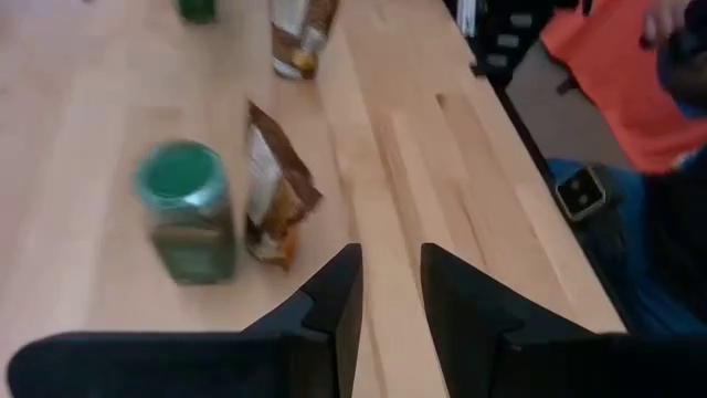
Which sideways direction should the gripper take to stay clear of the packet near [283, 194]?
Right.
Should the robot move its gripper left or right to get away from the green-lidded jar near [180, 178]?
Right.
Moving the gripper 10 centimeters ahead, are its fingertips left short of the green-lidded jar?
No.
